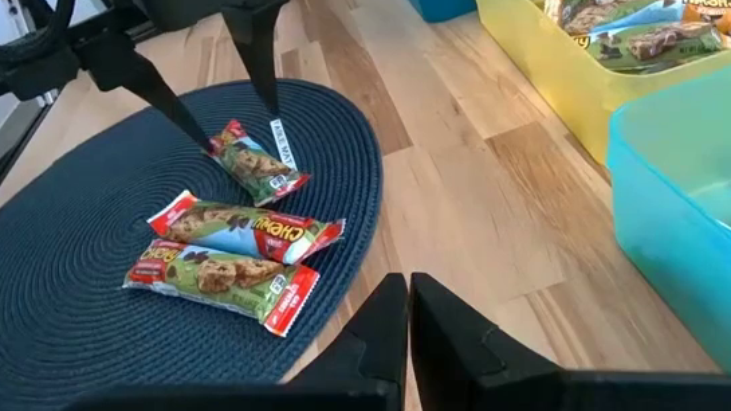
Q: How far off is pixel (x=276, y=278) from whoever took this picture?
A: About 0.243 metres
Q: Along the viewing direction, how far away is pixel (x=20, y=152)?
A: About 0.485 metres
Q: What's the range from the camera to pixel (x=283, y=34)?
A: About 0.516 metres
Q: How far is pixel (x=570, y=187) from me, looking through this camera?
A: About 0.255 metres
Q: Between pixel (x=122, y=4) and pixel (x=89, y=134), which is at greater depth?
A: Pixel (x=89, y=134)
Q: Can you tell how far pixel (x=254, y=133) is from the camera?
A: About 0.380 metres
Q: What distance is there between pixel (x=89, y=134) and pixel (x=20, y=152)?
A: About 0.091 metres
